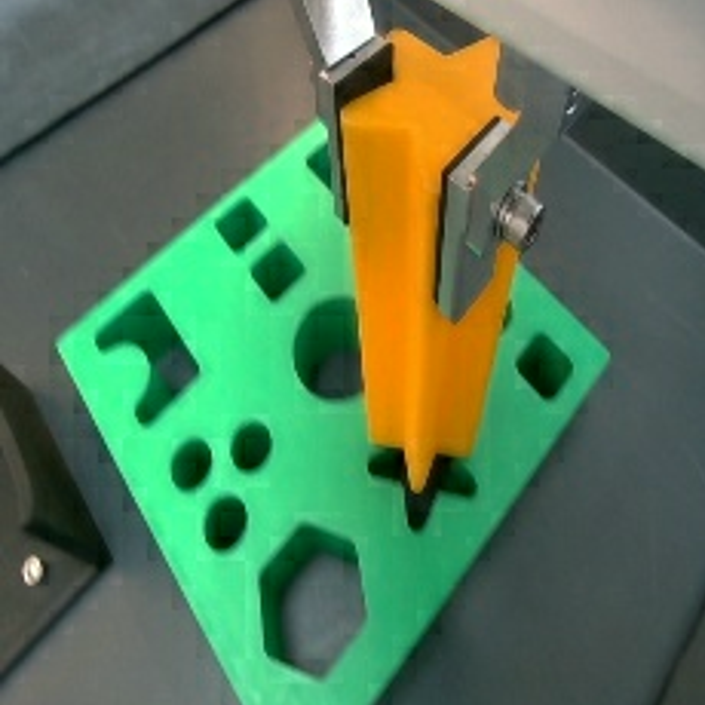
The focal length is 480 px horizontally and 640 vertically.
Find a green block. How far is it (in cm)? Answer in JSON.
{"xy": [259, 452], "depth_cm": 27.9}
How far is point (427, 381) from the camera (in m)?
0.17
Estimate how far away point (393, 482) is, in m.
0.25
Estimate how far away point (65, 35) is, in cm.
42.0
